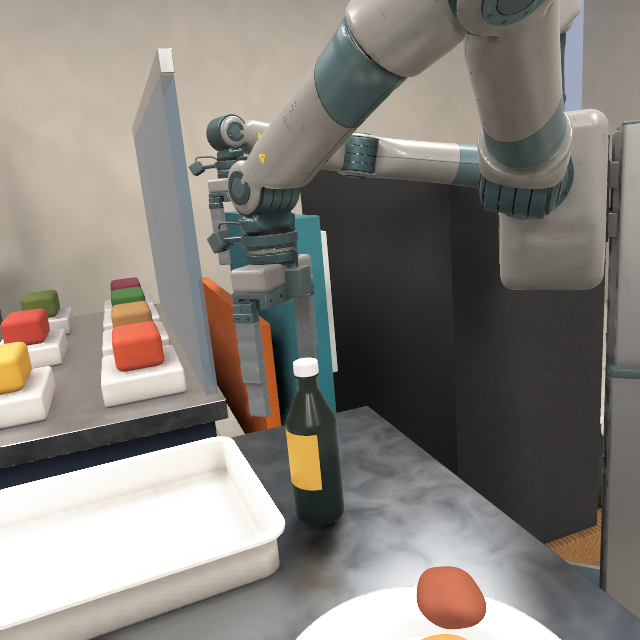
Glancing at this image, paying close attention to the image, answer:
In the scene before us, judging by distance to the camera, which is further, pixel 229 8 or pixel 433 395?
pixel 229 8

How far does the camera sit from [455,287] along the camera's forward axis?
4.807 ft

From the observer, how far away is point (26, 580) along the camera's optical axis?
2.233ft

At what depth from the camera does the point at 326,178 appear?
2.162 m

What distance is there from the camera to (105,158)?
373.3cm

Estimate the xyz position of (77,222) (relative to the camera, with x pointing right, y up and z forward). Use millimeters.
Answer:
(-1621, 652, 3749)

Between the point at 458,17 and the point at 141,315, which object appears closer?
the point at 458,17

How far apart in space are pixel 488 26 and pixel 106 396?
1.197m

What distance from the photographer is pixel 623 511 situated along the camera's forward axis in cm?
102.6

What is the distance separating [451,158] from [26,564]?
1107 millimetres

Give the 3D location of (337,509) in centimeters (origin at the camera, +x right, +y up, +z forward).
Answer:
(2.3, -25.2, 74.7)

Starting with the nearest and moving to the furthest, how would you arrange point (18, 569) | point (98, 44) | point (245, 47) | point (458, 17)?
point (458, 17) → point (18, 569) → point (98, 44) → point (245, 47)

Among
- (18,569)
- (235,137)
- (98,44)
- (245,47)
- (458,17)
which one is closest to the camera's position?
(458,17)

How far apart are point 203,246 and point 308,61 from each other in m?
1.545

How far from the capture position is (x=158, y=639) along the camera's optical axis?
57.8 cm

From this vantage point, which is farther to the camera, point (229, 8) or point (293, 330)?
point (229, 8)

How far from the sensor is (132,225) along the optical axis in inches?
152.43

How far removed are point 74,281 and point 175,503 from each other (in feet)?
11.053

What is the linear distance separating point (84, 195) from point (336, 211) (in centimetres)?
232.9

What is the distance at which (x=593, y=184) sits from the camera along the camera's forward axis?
88.4 centimetres

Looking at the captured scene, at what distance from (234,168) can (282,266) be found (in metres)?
0.127

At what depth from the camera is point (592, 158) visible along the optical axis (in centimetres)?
87.5

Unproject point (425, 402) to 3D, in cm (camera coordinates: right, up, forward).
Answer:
(32.0, -25.0, 170.2)
